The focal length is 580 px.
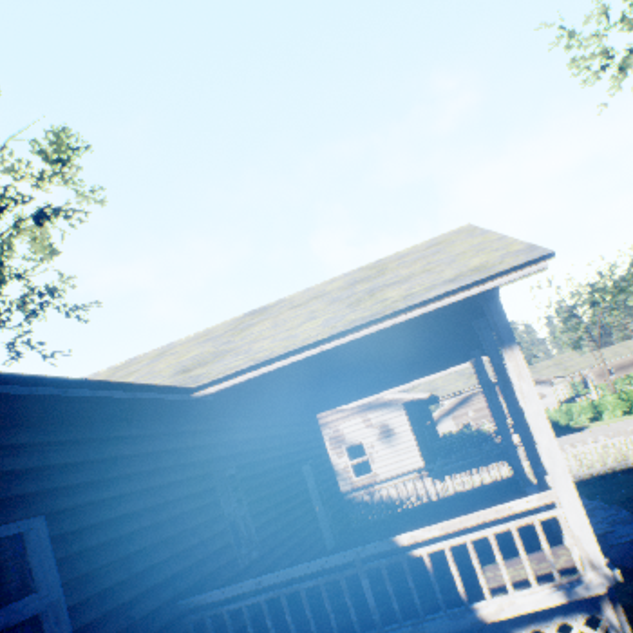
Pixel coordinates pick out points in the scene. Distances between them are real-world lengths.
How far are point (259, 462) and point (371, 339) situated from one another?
508 centimetres

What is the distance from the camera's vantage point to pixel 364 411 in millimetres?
25244

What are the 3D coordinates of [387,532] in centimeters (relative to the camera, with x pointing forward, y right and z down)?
(1377, 175, 533)

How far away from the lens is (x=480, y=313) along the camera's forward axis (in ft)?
28.4

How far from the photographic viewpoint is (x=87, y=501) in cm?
630

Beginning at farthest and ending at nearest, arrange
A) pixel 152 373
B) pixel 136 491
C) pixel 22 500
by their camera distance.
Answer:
pixel 152 373
pixel 136 491
pixel 22 500

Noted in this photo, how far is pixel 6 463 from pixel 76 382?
4.71 feet

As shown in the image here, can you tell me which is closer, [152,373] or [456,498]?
[152,373]

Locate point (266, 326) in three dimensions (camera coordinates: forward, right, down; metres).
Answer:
(9.48, -0.81, 0.20)

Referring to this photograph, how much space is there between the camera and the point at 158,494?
7.67m

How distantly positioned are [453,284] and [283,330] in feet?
9.21

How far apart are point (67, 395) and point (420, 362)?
29.6ft

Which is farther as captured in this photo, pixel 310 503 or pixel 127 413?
pixel 310 503

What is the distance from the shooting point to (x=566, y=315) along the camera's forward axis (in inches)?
2649

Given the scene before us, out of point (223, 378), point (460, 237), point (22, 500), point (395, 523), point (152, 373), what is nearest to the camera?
point (22, 500)

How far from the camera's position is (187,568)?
7618 mm

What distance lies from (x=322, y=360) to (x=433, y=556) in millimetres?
4430

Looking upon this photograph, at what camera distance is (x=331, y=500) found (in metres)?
15.5

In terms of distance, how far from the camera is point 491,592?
694 centimetres

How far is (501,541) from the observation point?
30.4ft

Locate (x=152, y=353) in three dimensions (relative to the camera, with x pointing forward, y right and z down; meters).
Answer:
(12.83, -3.62, 0.87)

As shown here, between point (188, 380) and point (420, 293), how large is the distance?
313 centimetres
